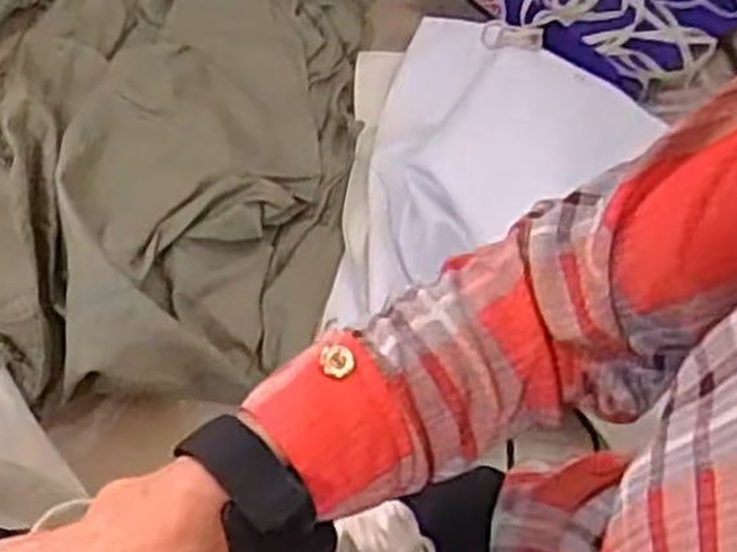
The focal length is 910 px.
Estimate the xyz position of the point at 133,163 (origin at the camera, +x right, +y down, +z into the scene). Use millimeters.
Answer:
(-248, -118, 936)

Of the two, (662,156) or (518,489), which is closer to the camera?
(662,156)

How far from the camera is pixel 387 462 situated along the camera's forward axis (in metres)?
0.35

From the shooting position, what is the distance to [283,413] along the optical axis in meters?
0.34

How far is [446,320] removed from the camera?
366 mm

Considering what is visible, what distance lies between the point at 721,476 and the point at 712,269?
0.08 metres

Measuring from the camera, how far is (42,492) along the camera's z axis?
0.76 metres

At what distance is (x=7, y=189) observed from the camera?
83.8 cm

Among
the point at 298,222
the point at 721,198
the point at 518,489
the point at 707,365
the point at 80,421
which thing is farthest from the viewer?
the point at 298,222

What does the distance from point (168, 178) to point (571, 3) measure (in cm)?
58.6

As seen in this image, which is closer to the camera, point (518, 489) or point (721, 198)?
point (721, 198)

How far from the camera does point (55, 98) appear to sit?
995mm

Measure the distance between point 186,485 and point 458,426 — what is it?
10.6 cm

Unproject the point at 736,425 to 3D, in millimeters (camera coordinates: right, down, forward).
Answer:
(85, 34, 252)

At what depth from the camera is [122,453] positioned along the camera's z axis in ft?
2.71

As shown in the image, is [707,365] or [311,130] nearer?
[707,365]

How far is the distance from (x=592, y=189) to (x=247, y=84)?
728 mm

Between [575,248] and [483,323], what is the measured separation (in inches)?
1.71

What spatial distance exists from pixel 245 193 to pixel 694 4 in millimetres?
667

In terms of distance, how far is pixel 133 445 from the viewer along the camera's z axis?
83.0cm

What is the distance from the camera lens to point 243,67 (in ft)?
3.47

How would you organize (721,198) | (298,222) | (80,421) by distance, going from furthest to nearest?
(298,222)
(80,421)
(721,198)

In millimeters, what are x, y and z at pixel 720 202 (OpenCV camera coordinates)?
(102, -24, 306)
